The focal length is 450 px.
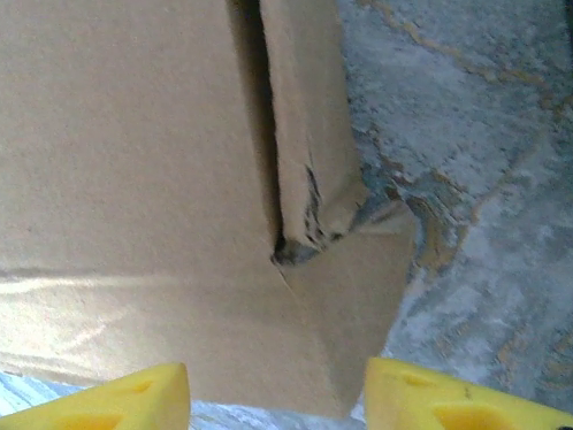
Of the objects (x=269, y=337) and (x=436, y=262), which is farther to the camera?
(x=436, y=262)

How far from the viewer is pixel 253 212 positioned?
0.092 m

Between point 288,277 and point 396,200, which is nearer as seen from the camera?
point 288,277

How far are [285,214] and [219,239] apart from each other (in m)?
0.016

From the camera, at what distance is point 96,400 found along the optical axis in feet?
0.240

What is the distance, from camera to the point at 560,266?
0.406ft

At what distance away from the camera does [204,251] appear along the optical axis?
100 millimetres

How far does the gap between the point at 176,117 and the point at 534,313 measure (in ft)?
0.366

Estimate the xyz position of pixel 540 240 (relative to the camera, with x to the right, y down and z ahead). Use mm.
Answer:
(69, 7, 124)

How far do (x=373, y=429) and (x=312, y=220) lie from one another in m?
0.043

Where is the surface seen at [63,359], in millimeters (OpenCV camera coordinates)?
(-70, 45, 138)

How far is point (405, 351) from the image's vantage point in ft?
0.483

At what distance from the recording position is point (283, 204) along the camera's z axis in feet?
0.302

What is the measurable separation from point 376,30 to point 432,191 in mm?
48

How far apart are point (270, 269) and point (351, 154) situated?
47 millimetres

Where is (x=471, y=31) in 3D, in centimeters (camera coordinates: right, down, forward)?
(4.8, -4.8, 11.7)

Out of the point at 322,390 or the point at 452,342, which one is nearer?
the point at 322,390

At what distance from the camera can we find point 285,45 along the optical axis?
0.085m

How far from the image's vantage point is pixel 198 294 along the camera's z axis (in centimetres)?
10.5

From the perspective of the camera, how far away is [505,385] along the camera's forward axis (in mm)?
138

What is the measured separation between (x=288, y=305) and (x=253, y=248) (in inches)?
0.57
